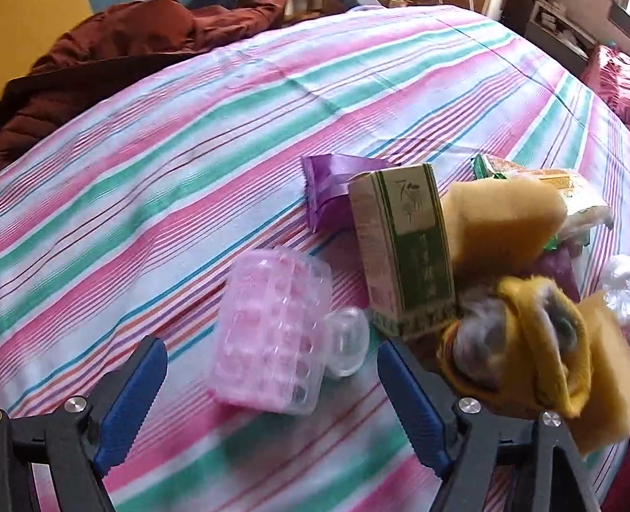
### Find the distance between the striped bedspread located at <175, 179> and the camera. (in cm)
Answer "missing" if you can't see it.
18.4

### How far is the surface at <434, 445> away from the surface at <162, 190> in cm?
19.0

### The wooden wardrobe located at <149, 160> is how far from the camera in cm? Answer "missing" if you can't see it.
missing

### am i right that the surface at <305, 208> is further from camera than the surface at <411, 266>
yep

